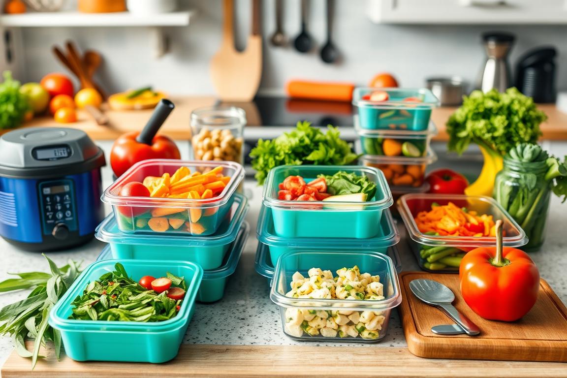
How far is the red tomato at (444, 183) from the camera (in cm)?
165.5
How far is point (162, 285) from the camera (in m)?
1.053
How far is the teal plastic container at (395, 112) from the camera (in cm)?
155.6
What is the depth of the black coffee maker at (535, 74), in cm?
293.0
